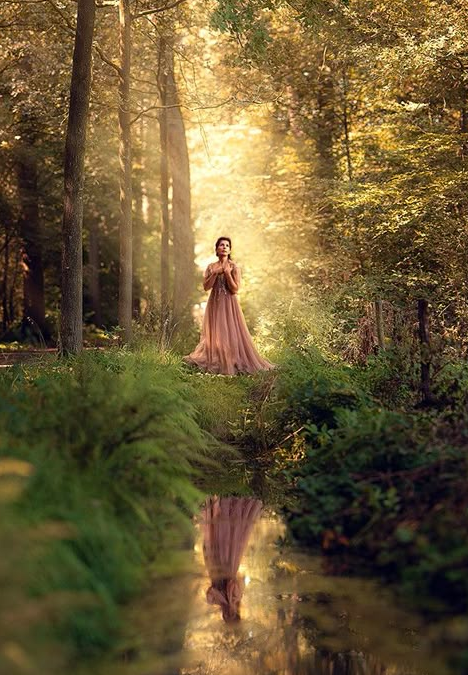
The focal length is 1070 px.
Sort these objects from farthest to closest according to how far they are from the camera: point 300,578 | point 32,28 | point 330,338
point 32,28 > point 330,338 > point 300,578

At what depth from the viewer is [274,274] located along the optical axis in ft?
96.7

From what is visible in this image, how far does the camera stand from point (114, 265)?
4241 cm

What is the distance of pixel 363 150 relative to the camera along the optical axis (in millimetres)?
28353

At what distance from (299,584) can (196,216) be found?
5104 centimetres

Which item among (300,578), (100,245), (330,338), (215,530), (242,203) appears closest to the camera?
(300,578)

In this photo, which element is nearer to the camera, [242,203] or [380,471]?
[380,471]

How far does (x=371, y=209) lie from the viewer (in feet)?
82.5

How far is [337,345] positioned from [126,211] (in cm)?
451

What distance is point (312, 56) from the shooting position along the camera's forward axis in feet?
97.4

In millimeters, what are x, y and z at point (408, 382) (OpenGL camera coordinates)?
(1962, -508, -12097)

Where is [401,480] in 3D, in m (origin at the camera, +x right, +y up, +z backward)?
(1.19, -1.02, -7.60)

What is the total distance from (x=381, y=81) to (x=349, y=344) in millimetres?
10203

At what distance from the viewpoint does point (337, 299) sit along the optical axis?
2200 cm

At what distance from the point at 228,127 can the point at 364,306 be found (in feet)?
61.6

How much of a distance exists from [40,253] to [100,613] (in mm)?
30186

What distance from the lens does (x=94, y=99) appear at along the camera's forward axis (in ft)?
70.6

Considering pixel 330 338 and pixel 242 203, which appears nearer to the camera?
pixel 330 338

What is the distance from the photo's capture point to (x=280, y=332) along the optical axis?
72.0 ft

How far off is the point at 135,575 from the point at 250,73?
81.4 feet

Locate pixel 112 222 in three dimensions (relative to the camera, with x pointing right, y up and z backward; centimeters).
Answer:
(-461, 434, -4108)

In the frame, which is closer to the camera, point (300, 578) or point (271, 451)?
point (300, 578)

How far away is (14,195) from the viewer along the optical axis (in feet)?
118
